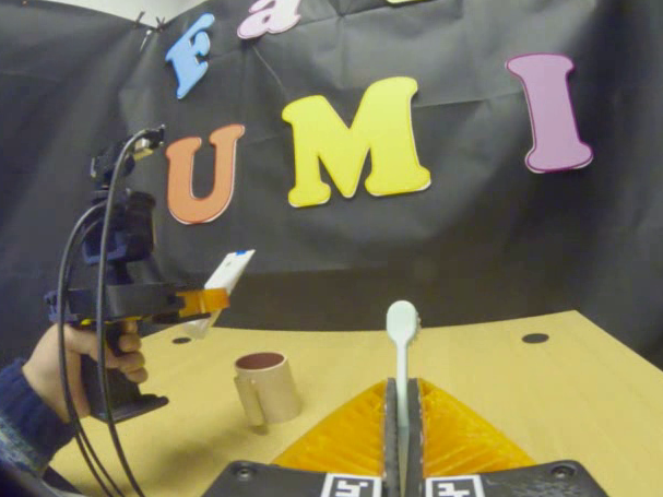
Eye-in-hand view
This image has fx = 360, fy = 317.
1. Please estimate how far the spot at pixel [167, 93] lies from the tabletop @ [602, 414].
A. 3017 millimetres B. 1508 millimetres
B.
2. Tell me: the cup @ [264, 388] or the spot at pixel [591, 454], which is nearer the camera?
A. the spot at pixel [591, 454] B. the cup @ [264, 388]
A.
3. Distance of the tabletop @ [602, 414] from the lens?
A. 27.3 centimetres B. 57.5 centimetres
A.
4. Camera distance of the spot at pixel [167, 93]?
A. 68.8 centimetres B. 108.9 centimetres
B.
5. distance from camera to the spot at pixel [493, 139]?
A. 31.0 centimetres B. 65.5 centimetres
B.
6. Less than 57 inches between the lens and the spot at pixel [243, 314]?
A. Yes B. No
A.
